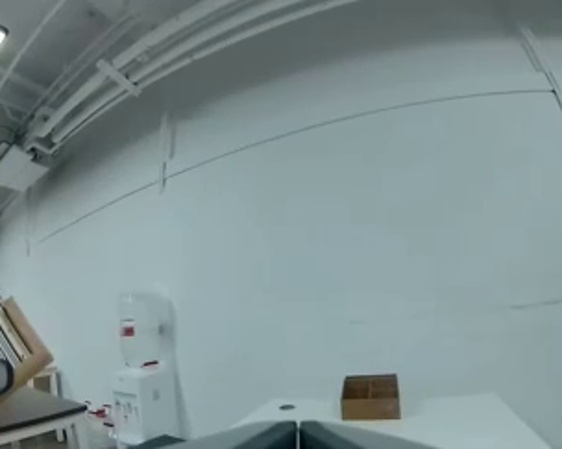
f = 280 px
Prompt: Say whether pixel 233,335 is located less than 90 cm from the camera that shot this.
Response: no

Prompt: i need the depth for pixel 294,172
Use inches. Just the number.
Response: 62

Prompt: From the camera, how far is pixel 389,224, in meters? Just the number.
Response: 1.29

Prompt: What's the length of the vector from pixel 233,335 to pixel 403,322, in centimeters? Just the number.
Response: 89

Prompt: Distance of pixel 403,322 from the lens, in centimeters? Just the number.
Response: 112

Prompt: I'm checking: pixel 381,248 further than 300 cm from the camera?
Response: no

